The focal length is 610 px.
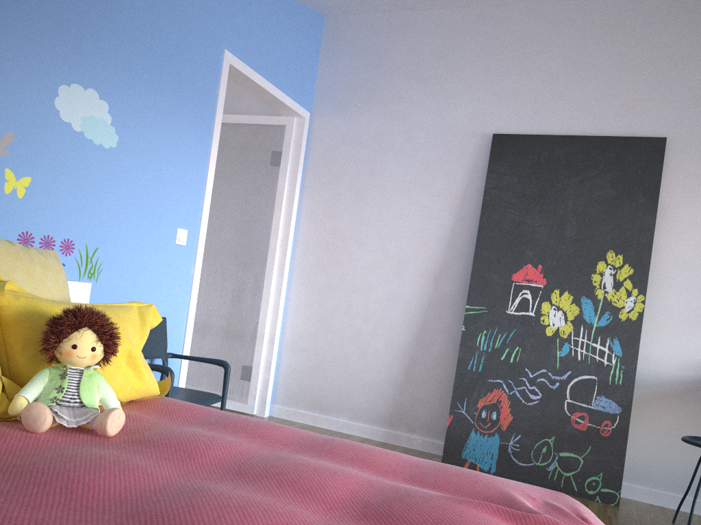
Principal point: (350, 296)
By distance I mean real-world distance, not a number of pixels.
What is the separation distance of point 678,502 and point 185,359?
9.06 feet

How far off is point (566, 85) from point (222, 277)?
256 cm

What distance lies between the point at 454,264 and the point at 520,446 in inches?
45.5

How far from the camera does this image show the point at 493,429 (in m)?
3.46

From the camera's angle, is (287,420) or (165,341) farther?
(287,420)

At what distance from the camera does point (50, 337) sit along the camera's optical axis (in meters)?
1.58

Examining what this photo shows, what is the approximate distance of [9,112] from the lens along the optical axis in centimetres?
218

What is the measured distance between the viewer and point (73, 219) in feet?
8.19

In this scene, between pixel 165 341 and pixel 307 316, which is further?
pixel 307 316

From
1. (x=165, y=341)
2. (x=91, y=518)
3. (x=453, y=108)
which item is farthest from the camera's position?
(x=453, y=108)

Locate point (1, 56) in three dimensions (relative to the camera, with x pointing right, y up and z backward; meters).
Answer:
(-1.22, 0.84, -2.12)

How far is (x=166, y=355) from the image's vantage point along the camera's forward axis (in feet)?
9.87

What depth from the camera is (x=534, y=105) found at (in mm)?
3665

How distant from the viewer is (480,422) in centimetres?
349

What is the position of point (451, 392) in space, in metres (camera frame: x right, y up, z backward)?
(0.63, -0.60, -3.76)

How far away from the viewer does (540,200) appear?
3.55m

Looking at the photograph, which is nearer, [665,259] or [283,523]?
[283,523]

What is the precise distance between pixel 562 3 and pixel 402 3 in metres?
0.97

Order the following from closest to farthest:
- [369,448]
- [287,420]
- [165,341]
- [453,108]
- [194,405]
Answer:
[369,448]
[194,405]
[165,341]
[453,108]
[287,420]

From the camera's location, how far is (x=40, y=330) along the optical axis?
65.0 inches

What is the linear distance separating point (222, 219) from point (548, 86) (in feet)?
7.62

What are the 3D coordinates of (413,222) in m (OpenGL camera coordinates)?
(0.41, 0.47, -3.92)

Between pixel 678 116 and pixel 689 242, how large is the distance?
27.9 inches
